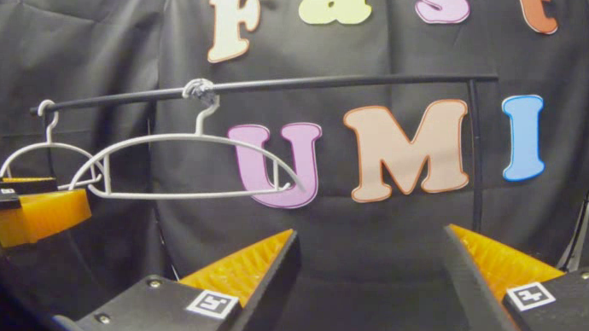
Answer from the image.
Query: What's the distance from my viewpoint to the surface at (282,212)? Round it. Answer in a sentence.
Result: It's 83cm away.
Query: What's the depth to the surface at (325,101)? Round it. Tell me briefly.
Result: Somewhere near 76cm.
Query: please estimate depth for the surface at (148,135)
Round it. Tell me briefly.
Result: 89cm.
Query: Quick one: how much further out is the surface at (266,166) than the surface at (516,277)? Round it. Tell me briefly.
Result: Roughly 76cm.
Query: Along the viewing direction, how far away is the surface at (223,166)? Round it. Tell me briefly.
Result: Around 86cm.
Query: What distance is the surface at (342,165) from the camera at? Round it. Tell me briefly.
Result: Maybe 77cm.
